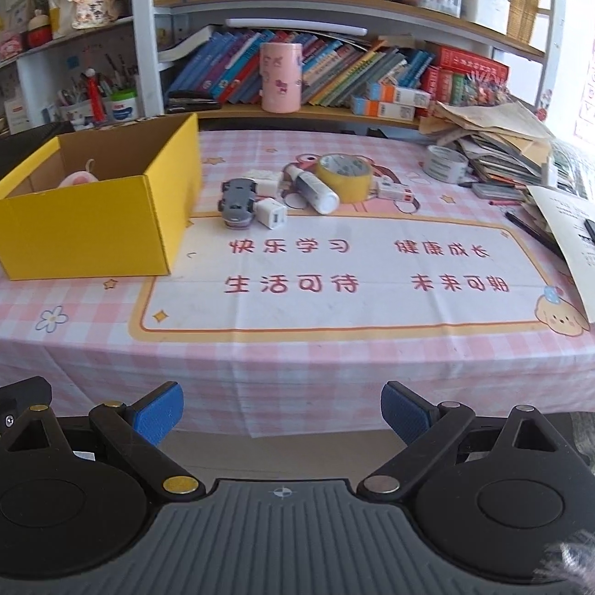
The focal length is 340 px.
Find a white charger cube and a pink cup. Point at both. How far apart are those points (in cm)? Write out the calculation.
White charger cube: at (271, 213), depth ≈ 39.3 cm
Pink cup: at (280, 77), depth ≈ 60.2 cm
Difference across the image ≈ 36.7 cm
Depth difference = 60.2 - 39.3 = 20.9 cm
Distance = sqrt(difference across the image^2 + depth difference^2) = sqrt(36.7^2 + 20.9^2) = 42.2 cm
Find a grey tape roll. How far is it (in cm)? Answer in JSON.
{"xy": [446, 163], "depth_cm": 51.6}
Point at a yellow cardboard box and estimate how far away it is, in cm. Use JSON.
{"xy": [96, 228], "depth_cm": 30.3}
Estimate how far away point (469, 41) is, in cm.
67.6
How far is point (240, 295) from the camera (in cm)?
33.1
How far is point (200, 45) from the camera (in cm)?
60.3
